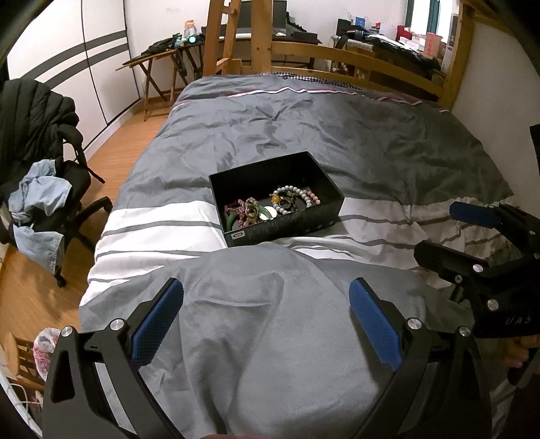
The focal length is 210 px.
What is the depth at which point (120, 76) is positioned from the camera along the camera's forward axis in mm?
1451

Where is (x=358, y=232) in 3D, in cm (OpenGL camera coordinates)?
(14.8, -1.3, -31.9)

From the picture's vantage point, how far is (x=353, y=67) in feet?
4.05

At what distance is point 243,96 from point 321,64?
5.652 feet

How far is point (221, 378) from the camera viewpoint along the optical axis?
0.14 metres

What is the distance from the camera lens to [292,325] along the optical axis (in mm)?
122

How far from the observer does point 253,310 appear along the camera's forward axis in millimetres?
143

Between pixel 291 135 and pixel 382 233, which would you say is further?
pixel 291 135

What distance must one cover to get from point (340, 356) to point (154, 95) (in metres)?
2.84

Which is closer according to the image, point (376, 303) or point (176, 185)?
point (376, 303)

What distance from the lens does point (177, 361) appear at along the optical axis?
0.15 meters

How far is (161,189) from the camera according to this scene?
1.172 ft

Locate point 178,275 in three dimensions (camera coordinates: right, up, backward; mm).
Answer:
(-84, -47, -178)

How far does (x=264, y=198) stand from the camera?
36.5cm

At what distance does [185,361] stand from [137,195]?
32.4 centimetres

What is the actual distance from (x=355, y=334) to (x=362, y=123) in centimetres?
62.8

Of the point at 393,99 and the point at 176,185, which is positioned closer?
the point at 176,185

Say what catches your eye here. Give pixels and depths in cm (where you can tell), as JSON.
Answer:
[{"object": "office chair", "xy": [76, 177]}, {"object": "grey blanket", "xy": [270, 321], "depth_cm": 13.0}, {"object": "pale bead bracelet", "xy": [305, 194]}, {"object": "open black box", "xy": [287, 233], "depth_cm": 29.8}, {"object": "pink bead bracelet", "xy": [238, 209]}]
